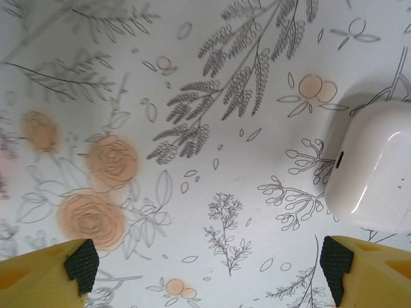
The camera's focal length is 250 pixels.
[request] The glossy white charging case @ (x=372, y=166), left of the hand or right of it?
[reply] Right.
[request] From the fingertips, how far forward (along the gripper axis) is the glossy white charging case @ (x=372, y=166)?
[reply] 0.9 in.
